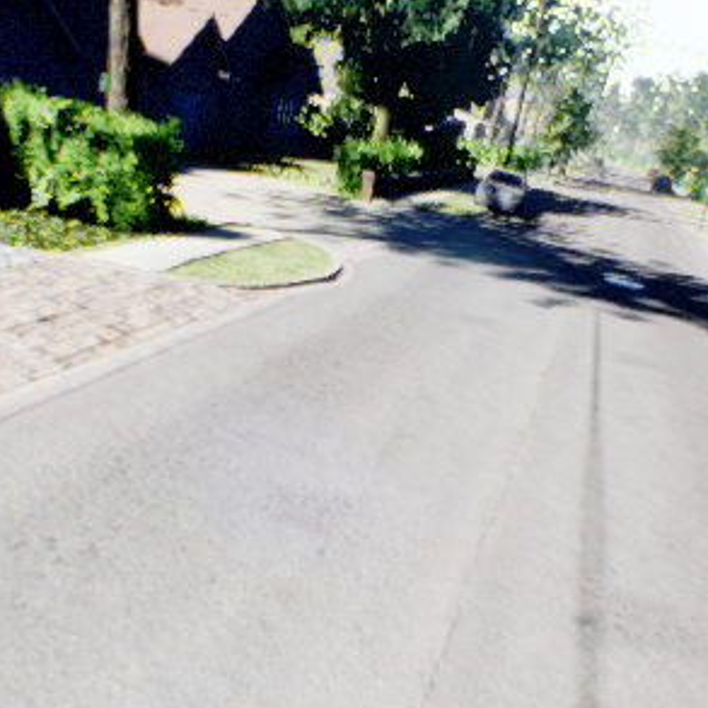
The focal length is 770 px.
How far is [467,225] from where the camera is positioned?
84.6 feet

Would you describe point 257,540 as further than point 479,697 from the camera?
Yes

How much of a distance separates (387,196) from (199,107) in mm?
9248

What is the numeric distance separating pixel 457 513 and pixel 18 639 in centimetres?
372

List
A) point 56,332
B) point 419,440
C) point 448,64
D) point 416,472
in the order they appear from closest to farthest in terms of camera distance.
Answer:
point 416,472 < point 419,440 < point 56,332 < point 448,64

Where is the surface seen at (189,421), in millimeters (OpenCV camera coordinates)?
(-1616, 675, 7721)

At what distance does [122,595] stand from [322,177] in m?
28.8

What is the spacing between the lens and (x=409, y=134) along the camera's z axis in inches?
1697

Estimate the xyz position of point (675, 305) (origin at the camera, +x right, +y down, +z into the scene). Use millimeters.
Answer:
(7940, -1182, 18782)

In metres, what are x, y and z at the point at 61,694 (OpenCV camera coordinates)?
(-1.57, 1.84, 4.20)

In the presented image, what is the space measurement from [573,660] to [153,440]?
411 centimetres

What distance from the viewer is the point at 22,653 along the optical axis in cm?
444

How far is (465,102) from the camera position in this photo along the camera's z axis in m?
37.2

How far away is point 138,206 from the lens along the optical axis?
48.3 feet

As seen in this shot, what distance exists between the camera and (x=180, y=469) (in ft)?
22.2

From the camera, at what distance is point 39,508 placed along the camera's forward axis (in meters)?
5.84

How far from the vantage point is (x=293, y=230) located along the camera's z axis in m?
18.8

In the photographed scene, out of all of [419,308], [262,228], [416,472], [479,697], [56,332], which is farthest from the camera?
[262,228]

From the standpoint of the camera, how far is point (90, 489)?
245 inches

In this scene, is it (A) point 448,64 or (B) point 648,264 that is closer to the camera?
(B) point 648,264

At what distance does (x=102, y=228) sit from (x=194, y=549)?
11.1 metres

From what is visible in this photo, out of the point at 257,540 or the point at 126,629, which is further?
the point at 257,540

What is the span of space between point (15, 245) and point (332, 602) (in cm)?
1004
